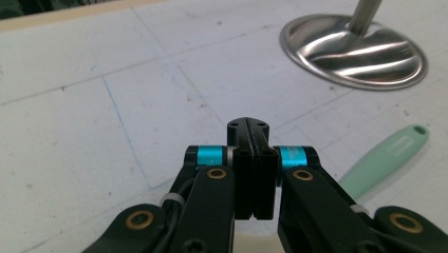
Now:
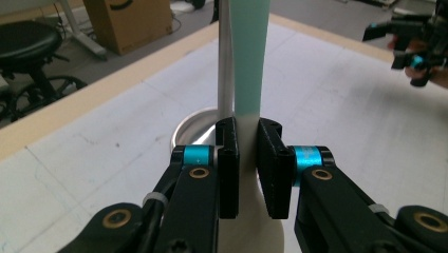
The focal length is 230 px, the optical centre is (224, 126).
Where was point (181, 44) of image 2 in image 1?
out of view
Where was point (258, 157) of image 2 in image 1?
moved
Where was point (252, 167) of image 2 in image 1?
moved
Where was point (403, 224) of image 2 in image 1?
on the gripper
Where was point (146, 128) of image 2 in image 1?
[253, 16]
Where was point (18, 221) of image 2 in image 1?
[110, 54]
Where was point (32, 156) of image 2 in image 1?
[134, 14]
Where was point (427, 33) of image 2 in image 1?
out of view
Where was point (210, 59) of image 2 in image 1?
out of view
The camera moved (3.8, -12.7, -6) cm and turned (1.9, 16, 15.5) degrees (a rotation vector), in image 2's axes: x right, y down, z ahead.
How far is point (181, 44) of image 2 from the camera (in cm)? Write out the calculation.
In image 1: out of view, so can't triangulate
Depth: about 53.9 cm
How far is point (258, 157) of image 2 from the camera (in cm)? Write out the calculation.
In image 1: it moved, so can't triangulate
Depth: about 10.4 cm
